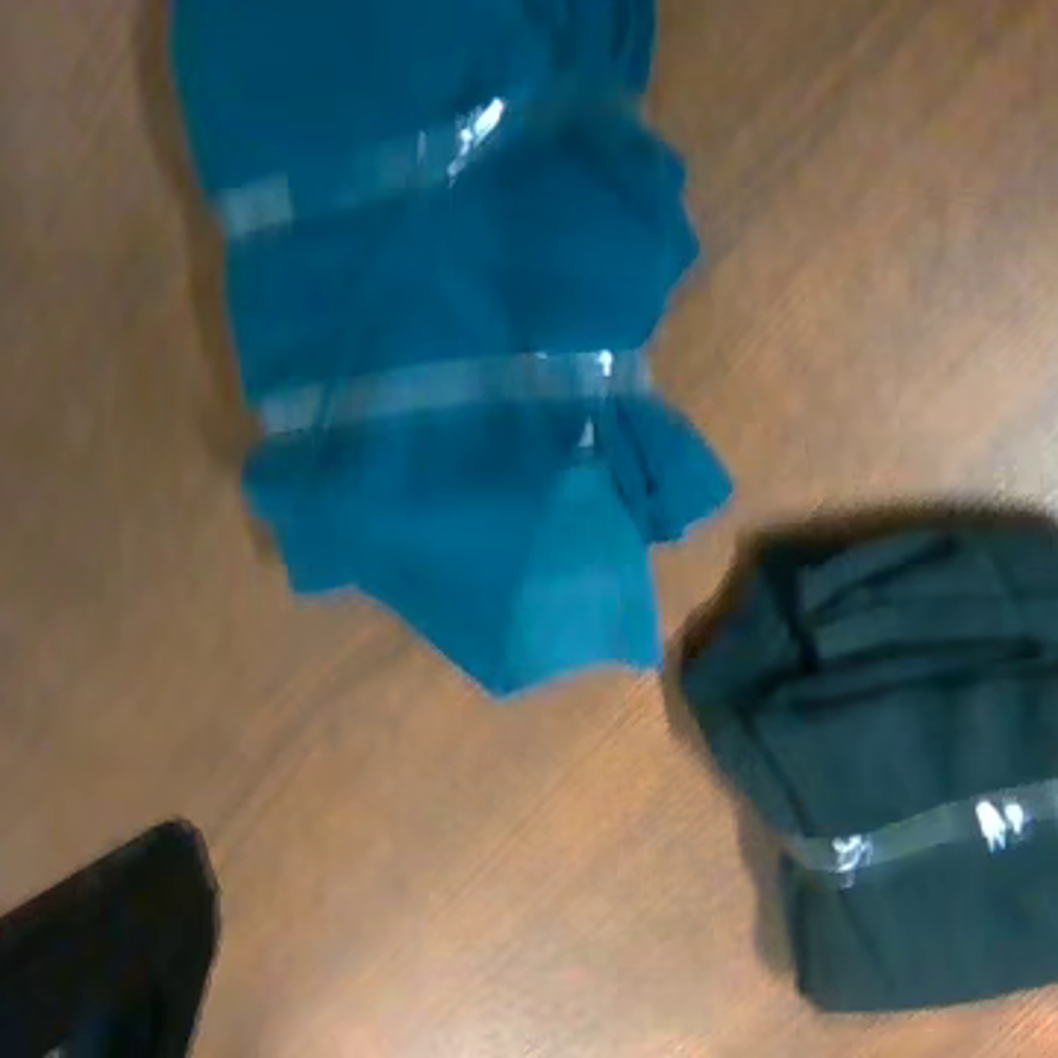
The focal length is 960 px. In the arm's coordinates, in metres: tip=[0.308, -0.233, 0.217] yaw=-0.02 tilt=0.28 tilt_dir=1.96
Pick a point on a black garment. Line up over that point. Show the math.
Black garment: at (921, 674)
Going straight down, the gripper lands at: (688, 525)
Error right in the picture ≈ 0.073 m
Error up in the picture ≈ -0.044 m
Picture right, in the arm's axes = (cos(yaw), sin(yaw)) = (cos(-0.02), sin(-0.02)) = (1.000, -0.020)
Picture up, in the arm's axes = (-sin(yaw), cos(yaw)) = (0.020, 1.000)
Move = error right * picture right + error up * picture up = 0.073 * (1.000, -0.020) + (-0.044) * (0.020, 1.000) = (0.072, -0.045) m
New position = tip + move = (0.308, -0.233) + (0.072, -0.045) = (0.380, -0.278) m
Distance to move = sqrt(0.072^2 + (-0.045)^2) = 0.085 m
Lined up to begin with (within 0.02 m)? 0.085 >= 0.02, so no
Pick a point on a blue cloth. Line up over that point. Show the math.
Blue cloth: at (445, 509)
Going straight down, the gripper lands at: (688, 525)
Error right in the picture ≈ -0.070 m
Error up in the picture ≈ 0.008 m
Picture right, in the arm's axes = (cos(yaw), sin(yaw)) = (cos(-0.02), sin(-0.02)) = (1.000, -0.020)
Picture up, in the arm's axes = (-sin(yaw), cos(yaw)) = (0.020, 1.000)
Move = error right * picture right + error up * picture up = -0.070 * (1.000, -0.020) + 0.008 * (0.020, 1.000) = (-0.070, 0.009) m
New position = tip + move = (0.308, -0.233) + (-0.070, 0.009) = (0.238, -0.224) m
Distance to move = sqrt((-0.070)^2 + 0.009^2) = 0.071 m
Lined up to begin with (within 0.02 m)? 0.071 >= 0.02, so no
